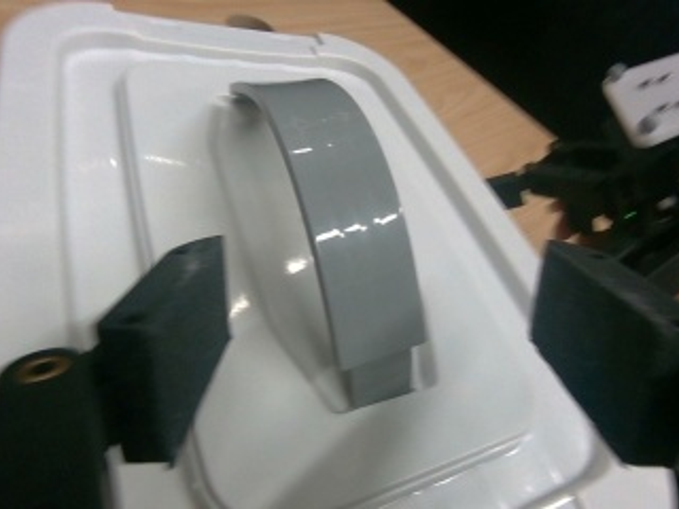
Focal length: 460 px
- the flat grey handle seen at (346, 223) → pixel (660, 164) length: 6.3 inches
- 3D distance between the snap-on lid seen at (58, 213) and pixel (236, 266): 2.0 inches
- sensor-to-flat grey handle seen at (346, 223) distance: 4.6 inches
